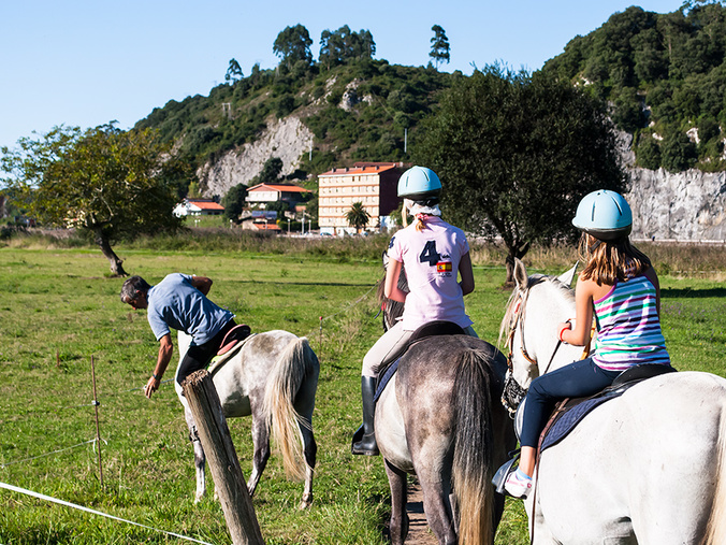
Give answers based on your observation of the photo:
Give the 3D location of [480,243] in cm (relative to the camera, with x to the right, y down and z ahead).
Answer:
(766, -189, 4179)

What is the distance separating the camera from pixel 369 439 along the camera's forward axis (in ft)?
16.8

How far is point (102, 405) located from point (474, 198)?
63.7 feet

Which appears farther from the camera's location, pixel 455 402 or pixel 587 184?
pixel 587 184

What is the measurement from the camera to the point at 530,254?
3633 centimetres

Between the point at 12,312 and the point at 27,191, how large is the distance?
47.5ft

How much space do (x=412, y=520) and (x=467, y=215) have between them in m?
22.4

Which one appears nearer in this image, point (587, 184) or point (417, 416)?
point (417, 416)

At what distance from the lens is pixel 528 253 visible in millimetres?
36522

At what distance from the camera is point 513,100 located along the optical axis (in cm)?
2682

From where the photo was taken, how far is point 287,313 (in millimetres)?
20066

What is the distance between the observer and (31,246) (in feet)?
185

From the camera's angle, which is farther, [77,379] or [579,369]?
[77,379]

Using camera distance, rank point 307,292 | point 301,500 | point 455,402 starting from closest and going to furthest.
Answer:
point 455,402 < point 301,500 < point 307,292

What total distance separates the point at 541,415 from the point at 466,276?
1692 mm

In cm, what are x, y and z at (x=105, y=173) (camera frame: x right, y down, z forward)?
(-1276, -491, 3236)

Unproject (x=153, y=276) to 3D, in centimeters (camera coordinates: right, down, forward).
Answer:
(-977, 20, 3030)

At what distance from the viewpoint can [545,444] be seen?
334 centimetres

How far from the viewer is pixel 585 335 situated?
11.1 ft

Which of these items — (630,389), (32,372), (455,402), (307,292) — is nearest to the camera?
(630,389)

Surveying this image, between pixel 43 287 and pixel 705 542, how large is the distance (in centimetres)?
2812

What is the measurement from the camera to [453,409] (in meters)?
4.01

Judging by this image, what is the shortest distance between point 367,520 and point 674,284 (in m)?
27.2
